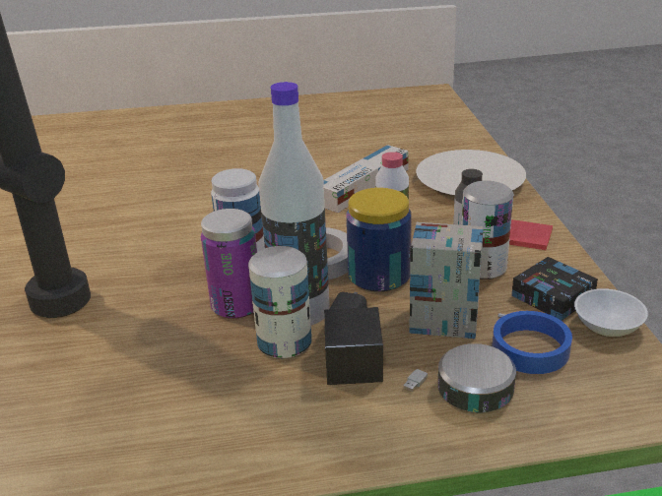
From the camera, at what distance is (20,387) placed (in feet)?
3.034

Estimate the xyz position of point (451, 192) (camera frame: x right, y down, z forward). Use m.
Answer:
(0.195, -0.090, 1.272)

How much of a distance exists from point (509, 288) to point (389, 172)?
9.77 inches

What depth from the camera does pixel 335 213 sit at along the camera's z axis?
125.7cm

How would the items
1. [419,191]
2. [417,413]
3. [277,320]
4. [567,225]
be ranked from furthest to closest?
[567,225]
[419,191]
[277,320]
[417,413]

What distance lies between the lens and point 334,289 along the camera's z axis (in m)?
1.069

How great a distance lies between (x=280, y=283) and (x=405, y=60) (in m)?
0.972

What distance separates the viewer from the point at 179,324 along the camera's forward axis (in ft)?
3.336

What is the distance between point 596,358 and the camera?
0.920m

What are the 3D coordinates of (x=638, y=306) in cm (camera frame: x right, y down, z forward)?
(38.2, 7.3, 96.7)

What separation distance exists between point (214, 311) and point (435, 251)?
0.303 metres

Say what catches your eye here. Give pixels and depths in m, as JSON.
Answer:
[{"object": "tile", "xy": [530, 234], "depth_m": 1.158}, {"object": "can", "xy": [496, 220], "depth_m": 1.024}, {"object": "bowl", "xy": [611, 312], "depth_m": 0.989}, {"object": "block", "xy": [354, 345], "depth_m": 0.874}]

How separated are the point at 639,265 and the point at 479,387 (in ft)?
6.338

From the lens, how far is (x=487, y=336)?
967 millimetres

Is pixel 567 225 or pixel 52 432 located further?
pixel 567 225

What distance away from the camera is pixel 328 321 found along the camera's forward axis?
91.5 cm

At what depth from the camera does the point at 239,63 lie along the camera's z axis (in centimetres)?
167.6

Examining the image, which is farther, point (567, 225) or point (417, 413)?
point (567, 225)
